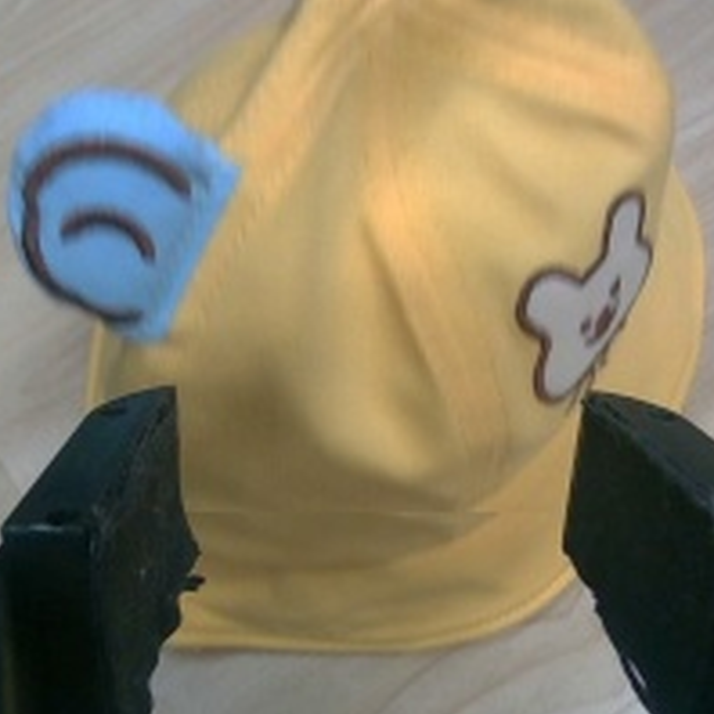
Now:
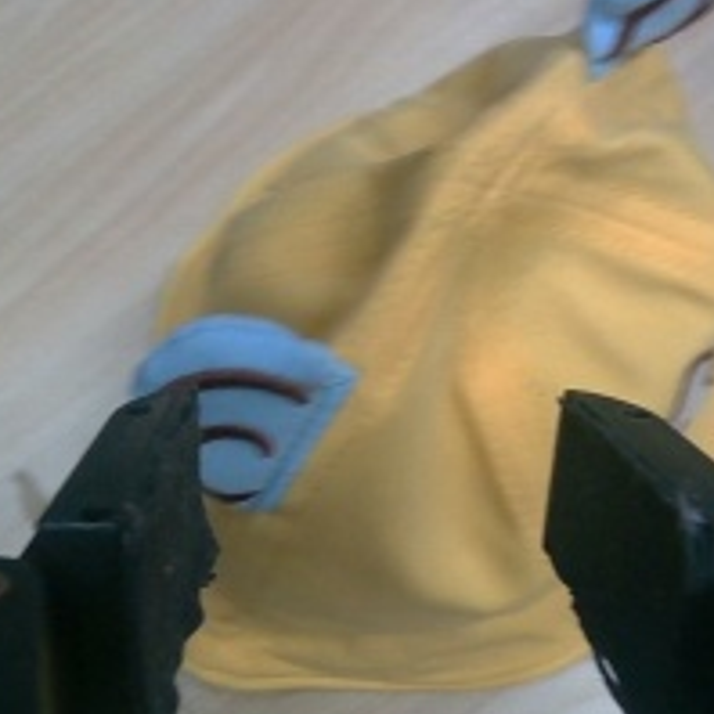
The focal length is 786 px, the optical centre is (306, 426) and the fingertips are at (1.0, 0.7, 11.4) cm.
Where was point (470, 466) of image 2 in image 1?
[380, 311]
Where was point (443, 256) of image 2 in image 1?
[329, 51]
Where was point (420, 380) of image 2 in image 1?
[315, 192]
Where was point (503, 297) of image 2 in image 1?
[410, 130]
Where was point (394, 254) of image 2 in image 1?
[279, 47]
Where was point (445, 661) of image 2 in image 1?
[384, 613]
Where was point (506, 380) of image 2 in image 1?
[417, 214]
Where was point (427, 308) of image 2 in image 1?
[314, 103]
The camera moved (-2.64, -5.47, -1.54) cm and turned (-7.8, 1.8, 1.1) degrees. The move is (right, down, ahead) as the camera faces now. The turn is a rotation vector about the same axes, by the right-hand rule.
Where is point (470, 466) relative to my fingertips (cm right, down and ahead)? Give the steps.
Same point in image 1: (380, 311)
Lens distortion: small
Without the rotation = (380, 311) rotated by (7.8, -1.8, -1.1) degrees = (354, 198)
Disparity in y = 198 - 466 = -268 px
Pixels from centre = 198 - 426 = -228 px
Depth = (focal length * move down - pixels from centre * move ahead) / disparity = (786 * (-5.47) - (-228) * (-1.54)) / (-268) = (-4299.42 - 351.12) / (-268) = -4650.54 / (-268) = 17.4 cm
Right of the camera = (x - centre x) * depth / focal length = (470 - 306) * 17.4 / 786 = 3.6 cm
Down from the camera = (y - centre y) * depth / focal length = (466 - 426) * 17.4 / 786 = 0.9 cm
From the fingertips = (right, down, depth) - fingertips = (3.6, 0.9, 17.4) - (1.0, 0.7, 11.4) = (2.6, 0.2, 6.0) cm
Between the fingers? no
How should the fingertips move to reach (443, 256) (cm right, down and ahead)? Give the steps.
Same point in image 1: (329, 51)
Lens distortion: small
Without the rotation = (329, 51) rotated by (7.8, -1.8, -1.1) degrees = (296, -90)
Disparity in y = -90 - 256 = -346 px
Pixels from centre = -90 - 426 = -516 px
Depth = (focal length * move down - pixels from centre * move ahead) / disparity = (786 * (-5.47) - (-516) * (-1.54)) / (-346) = (-4299.42 - 794.64) / (-346) = -5094.06 / (-346) = 14.7 cm
Right of the camera = (x - centre x) * depth / focal length = (443 - 306) * 14.7 / 786 = 2.6 cm
Down from the camera = (y - centre y) * depth / focal length = (256 - 426) * 14.7 / 786 = -3.2 cm
From the fingertips = (right, down, depth) - fingertips = (2.6, -3.2, 14.7) - (1.0, 0.7, 11.4) = (1.6, -3.9, 3.3) cm
Between the fingers? no
